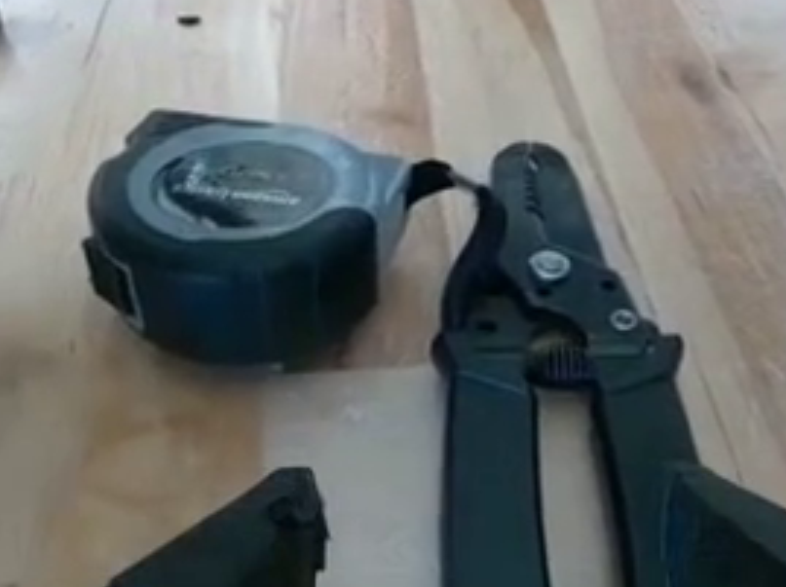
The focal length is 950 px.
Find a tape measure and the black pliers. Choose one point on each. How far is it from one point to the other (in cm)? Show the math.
Tape measure: pixel (241, 238), depth ≈ 18.4 cm
Black pliers: pixel (495, 506), depth ≈ 16.9 cm
Offset across the image ≈ 6.9 cm
Depth offset = 18.4 − 16.9 = 1.5 cm
Distance = √(offset across the image² + depth offset²) = √(6.9² + 1.5²) = 7.1 cm
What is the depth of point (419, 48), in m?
0.299
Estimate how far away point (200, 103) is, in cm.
28.1
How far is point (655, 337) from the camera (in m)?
0.196
